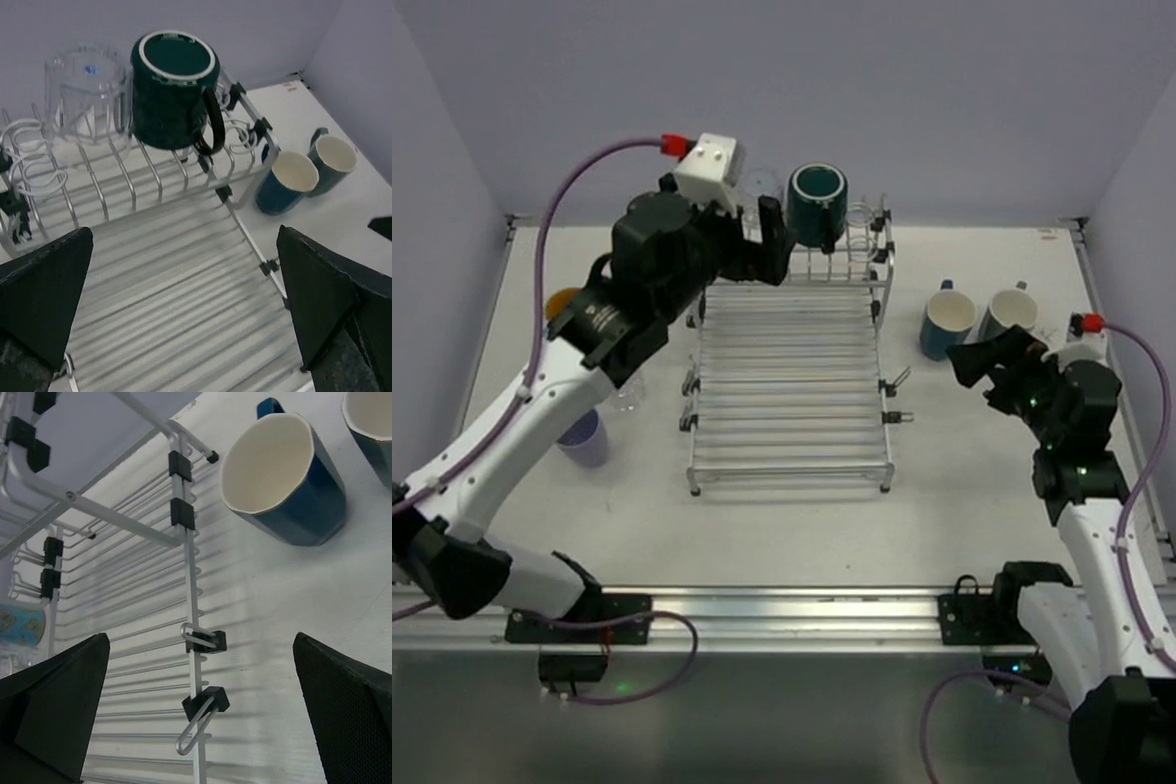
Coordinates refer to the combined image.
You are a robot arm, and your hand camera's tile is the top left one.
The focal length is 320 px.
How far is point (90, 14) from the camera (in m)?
0.489
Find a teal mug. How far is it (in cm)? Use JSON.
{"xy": [175, 90], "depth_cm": 27.7}
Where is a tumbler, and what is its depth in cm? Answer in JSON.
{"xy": [88, 90], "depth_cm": 24.4}
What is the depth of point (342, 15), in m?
0.743
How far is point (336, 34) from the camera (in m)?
0.771
